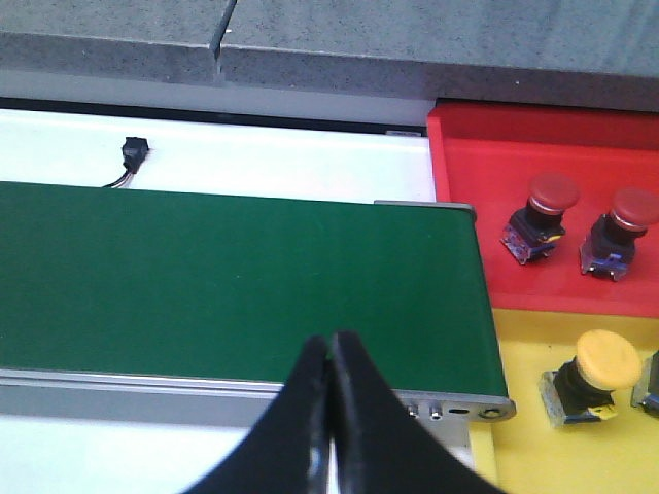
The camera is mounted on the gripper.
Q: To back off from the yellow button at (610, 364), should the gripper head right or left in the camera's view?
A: left
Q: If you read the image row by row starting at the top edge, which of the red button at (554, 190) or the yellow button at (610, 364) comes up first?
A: the red button
